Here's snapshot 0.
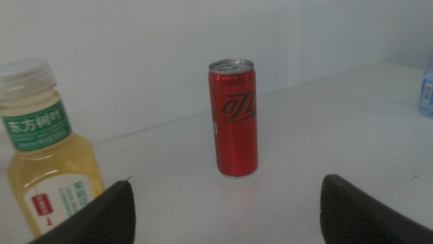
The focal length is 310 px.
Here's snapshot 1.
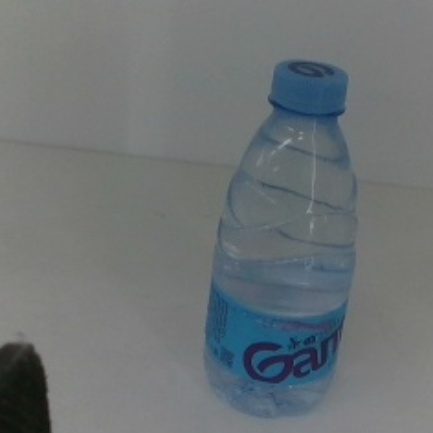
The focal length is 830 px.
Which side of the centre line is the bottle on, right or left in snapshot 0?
Left.
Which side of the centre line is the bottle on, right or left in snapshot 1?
Right.
